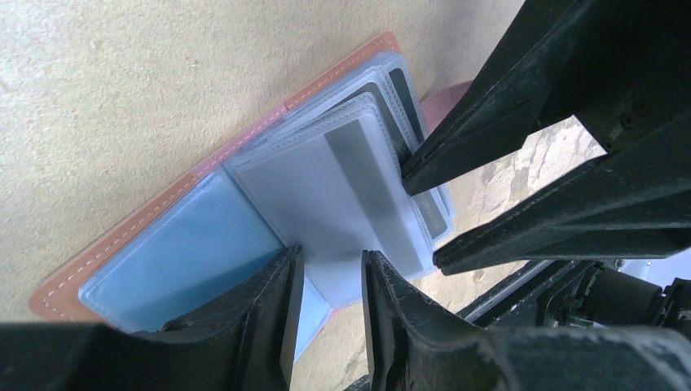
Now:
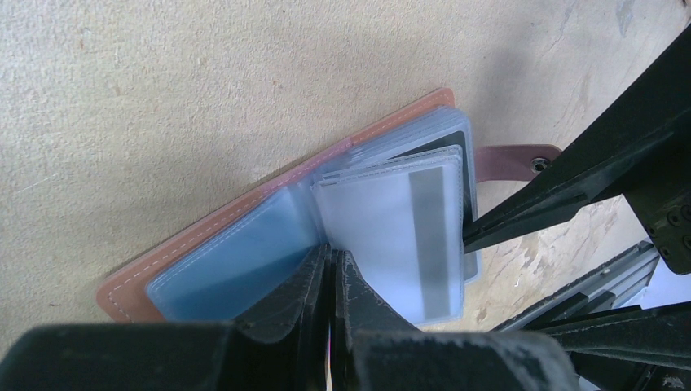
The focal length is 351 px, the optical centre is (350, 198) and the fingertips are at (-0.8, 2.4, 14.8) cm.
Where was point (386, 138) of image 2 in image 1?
[319, 97]
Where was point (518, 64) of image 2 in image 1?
[472, 6]
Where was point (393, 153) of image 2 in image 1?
[316, 113]
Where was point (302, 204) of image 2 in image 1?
[240, 184]
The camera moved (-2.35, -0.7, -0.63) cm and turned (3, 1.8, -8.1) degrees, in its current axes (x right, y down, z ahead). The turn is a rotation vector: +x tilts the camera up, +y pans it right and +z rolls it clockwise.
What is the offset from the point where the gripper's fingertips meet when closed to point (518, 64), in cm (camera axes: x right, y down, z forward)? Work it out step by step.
Same point in image 1: (472, 6)
Lens distortion: small
Without the rotation = (472, 6) rotated by (-3, -1.8, 8.1) degrees = (480, 49)
Shift in x = 480 - 518 = -38 px
Pixels from centre = 480 - 350 = 130 px
Depth = (focal length * move right - pixels from centre * move ahead) / shift = (351 * (-2.35) - 130 * (-0.63)) / (-38) = (-824.85 - (-81.9)) / (-38) = -742.95 / (-38) = 19.6 cm
Right of the camera = (x - centre x) * depth / focal length = (518 - 350) * 19.6 / 351 = 9.4 cm
Down from the camera = (y - centre y) * depth / focal length = (64 - 198) * 19.6 / 351 = -7.5 cm
Offset = (right, down, depth) - fingertips = (9.4, -7.5, 19.6) - (-0.8, 2.4, 14.8) = (10.2, -9.9, 4.8) cm
Would the fingertips close on that exact spot? no
